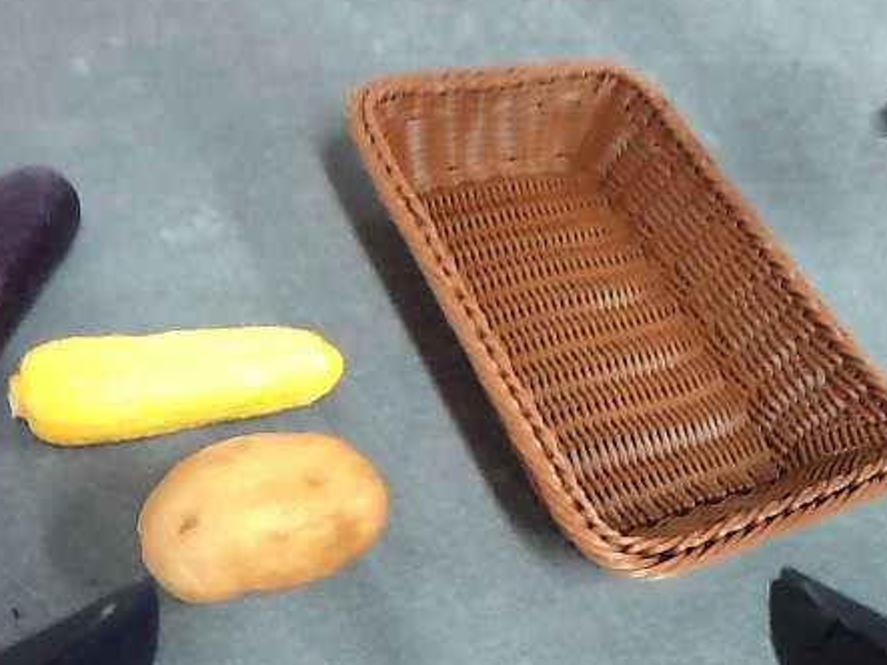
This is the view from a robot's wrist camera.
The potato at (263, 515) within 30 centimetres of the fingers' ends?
yes
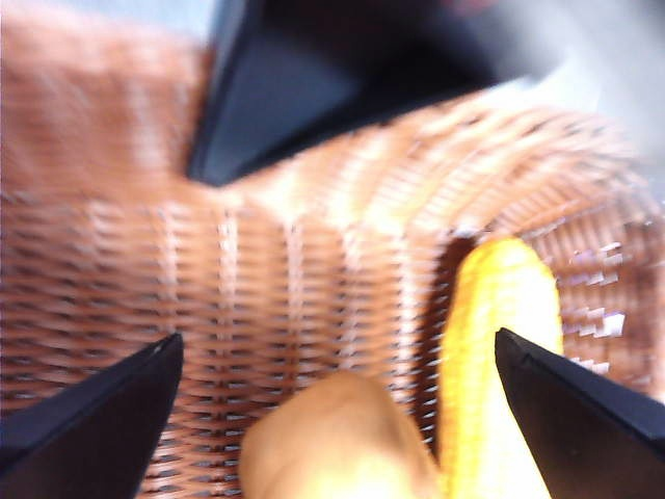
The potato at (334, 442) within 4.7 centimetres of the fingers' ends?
yes
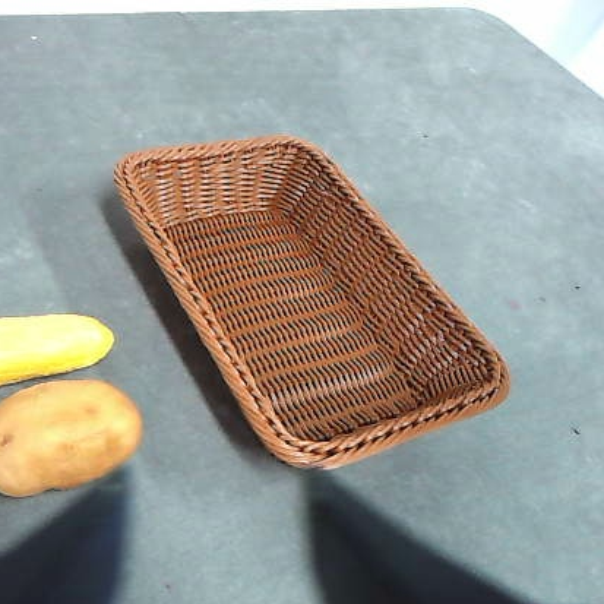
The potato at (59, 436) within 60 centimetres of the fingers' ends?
yes
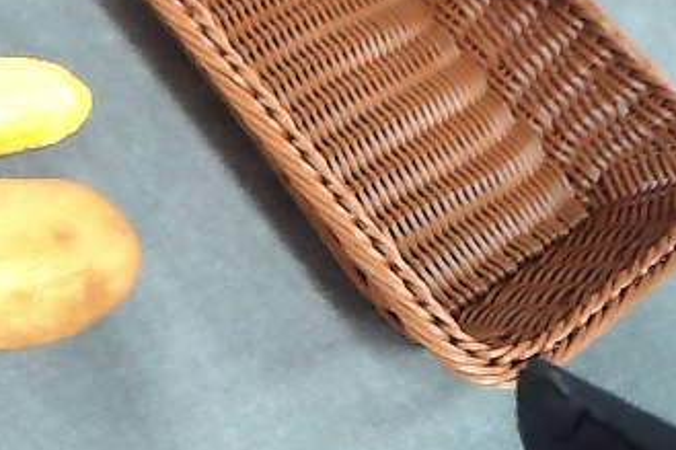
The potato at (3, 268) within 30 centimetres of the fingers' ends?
yes
